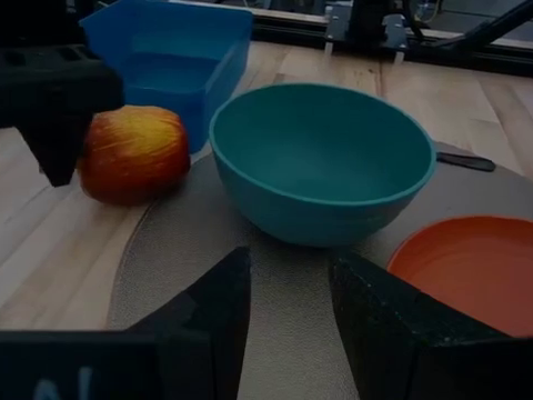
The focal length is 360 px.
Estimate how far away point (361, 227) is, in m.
0.210
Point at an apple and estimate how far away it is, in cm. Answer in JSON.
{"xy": [133, 150], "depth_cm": 24.4}
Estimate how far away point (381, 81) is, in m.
0.488
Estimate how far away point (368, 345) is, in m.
0.078
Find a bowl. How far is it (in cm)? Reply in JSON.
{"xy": [322, 161], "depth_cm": 30.4}
